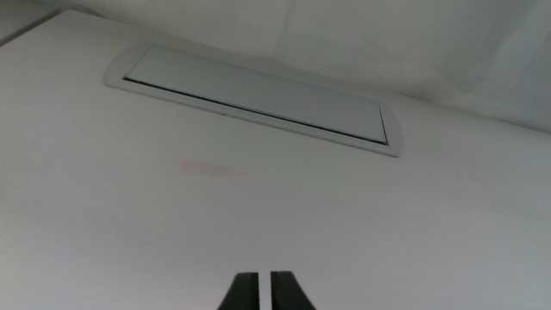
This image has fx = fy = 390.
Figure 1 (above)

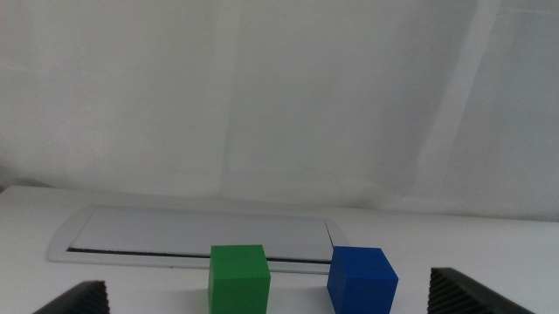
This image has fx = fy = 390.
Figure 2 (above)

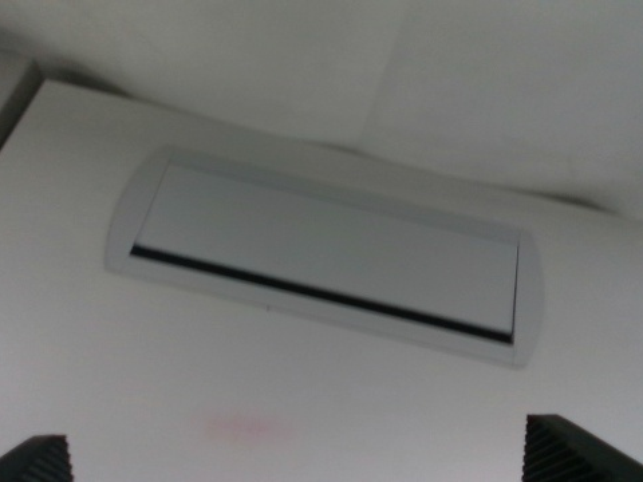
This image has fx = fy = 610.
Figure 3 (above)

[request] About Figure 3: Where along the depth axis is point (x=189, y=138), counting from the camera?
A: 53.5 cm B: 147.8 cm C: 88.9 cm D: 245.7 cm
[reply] A
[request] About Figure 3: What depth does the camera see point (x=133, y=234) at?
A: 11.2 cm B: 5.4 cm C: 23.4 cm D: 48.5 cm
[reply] D
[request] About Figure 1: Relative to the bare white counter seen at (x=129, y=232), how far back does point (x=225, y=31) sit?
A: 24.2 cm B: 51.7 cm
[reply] A
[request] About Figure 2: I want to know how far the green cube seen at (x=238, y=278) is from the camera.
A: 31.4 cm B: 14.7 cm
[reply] A
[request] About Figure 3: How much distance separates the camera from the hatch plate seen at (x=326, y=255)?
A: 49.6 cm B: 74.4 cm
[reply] A
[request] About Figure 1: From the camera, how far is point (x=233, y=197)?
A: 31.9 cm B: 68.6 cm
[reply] A
